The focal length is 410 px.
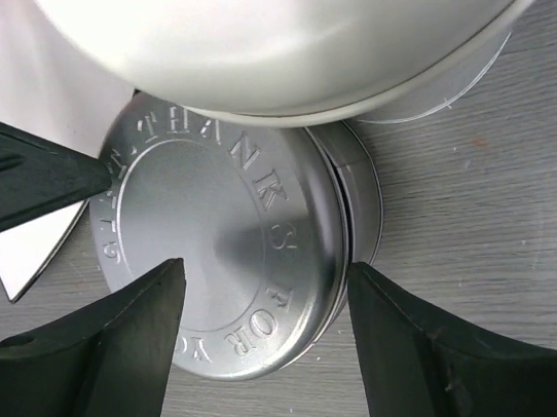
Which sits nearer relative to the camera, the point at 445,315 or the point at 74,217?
the point at 445,315

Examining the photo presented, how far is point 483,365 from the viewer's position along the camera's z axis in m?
0.06

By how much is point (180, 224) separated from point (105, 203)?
1.80 inches

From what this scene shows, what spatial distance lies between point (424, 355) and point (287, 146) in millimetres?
88

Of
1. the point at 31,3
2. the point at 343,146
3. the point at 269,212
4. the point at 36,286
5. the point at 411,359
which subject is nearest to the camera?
the point at 411,359

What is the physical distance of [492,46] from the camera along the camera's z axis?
0.18 meters

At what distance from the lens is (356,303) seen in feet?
0.46

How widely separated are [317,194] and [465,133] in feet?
0.30

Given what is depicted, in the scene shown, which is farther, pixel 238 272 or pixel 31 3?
pixel 31 3

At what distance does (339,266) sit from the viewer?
15.3 centimetres

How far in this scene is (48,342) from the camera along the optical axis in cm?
7.1

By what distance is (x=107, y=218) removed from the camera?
19.2 cm

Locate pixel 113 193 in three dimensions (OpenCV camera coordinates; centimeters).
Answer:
(-7.7, -0.7, 18.7)

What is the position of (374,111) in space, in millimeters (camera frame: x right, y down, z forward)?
(48, -49, 205)

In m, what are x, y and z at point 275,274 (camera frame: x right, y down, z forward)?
(-0.001, 0.026, 0.155)

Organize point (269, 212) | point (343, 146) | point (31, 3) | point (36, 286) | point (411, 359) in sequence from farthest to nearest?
point (36, 286)
point (31, 3)
point (343, 146)
point (269, 212)
point (411, 359)

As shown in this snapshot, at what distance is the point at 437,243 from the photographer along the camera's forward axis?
7.98 inches

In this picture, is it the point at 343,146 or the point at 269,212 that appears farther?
the point at 343,146

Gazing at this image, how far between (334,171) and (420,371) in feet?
0.29

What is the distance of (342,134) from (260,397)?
0.593 ft

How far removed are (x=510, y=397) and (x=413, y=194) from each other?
159mm

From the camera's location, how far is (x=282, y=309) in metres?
0.16

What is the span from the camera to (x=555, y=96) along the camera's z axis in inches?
6.86
